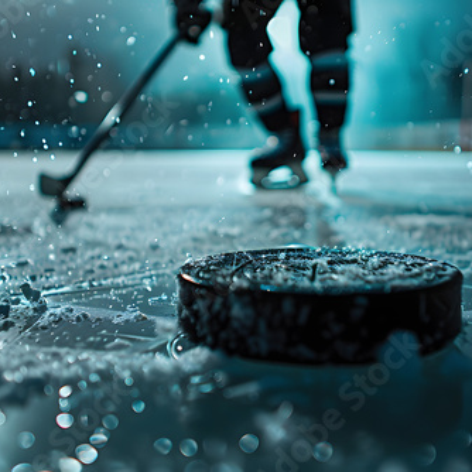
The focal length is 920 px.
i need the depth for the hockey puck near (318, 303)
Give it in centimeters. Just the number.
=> 24.5
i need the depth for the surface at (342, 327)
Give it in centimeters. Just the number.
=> 24.6
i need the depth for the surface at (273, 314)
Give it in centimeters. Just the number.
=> 24.7
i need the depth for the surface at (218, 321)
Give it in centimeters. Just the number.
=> 25.3
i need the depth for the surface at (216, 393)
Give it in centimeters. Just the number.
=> 24.0
